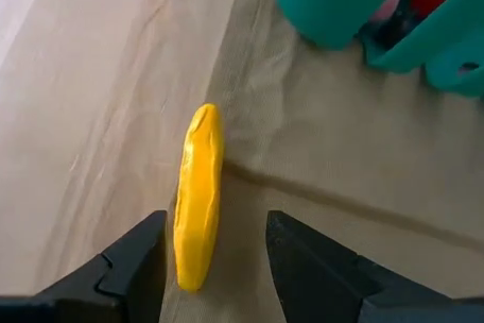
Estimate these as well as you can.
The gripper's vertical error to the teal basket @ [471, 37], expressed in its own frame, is 6 cm up.
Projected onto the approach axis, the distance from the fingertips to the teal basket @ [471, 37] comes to 2 cm.
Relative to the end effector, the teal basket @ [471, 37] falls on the right.
